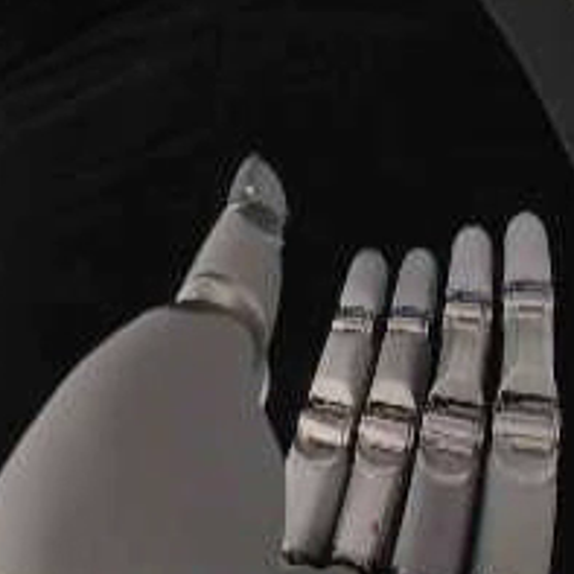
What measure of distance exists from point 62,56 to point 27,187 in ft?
1.475

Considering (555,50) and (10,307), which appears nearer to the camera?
(555,50)

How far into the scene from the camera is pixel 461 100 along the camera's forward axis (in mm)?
705

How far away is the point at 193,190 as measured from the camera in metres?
0.760

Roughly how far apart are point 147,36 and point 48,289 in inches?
25.22

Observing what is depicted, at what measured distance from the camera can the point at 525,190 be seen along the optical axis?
2.011 feet

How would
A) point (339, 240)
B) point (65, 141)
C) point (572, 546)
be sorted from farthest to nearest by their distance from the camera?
point (65, 141), point (339, 240), point (572, 546)

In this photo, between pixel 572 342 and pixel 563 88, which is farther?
pixel 572 342

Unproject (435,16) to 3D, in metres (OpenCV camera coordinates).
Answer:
(0.341, -0.492, 0.800)

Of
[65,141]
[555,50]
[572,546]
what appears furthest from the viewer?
[65,141]

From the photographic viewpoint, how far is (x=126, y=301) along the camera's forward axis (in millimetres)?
700

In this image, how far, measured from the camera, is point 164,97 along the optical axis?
88.3cm

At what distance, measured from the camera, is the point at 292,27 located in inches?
34.30

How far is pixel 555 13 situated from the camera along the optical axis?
249 millimetres

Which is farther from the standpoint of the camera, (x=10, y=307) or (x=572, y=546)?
(x=10, y=307)

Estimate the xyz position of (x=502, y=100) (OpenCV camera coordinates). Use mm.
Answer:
(420, -294, 687)

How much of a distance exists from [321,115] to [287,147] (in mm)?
89

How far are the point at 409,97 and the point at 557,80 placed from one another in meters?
0.482

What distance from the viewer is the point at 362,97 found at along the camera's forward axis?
751mm

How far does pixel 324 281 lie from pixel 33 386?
592 millimetres

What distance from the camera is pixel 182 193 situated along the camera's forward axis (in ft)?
2.503

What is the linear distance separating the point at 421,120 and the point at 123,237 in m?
0.606

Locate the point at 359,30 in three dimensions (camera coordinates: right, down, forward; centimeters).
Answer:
(16.9, -46.0, 82.4)
